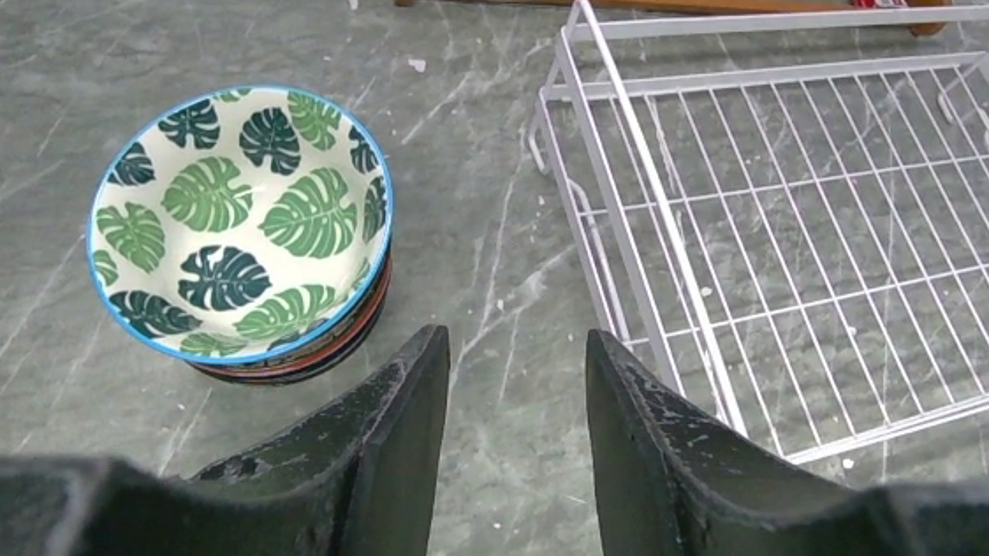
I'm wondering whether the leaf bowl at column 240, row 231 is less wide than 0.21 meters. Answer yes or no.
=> yes
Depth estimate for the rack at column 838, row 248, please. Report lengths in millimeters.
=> 514 millimeters
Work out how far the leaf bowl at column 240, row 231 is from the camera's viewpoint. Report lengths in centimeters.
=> 32.0 centimeters
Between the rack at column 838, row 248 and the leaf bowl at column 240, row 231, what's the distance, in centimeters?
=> 41.6 centimeters
